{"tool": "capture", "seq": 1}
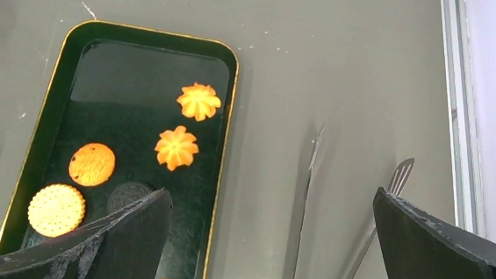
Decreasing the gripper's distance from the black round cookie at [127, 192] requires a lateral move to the left.
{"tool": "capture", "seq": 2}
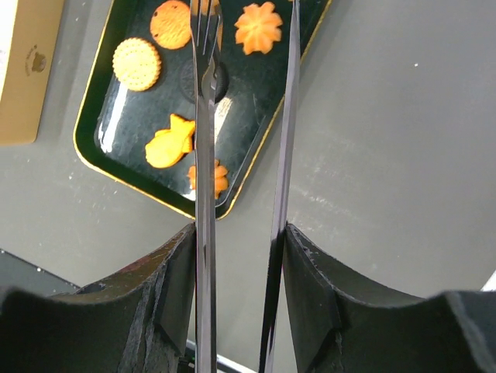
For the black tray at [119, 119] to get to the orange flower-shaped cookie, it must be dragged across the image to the right.
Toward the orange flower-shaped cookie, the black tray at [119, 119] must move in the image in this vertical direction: up.
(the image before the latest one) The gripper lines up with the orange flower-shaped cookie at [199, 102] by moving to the left.
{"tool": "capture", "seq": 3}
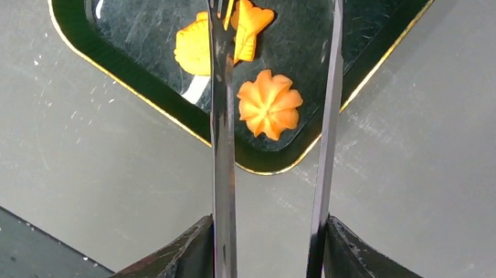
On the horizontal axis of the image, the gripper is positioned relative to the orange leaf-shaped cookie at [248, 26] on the right.
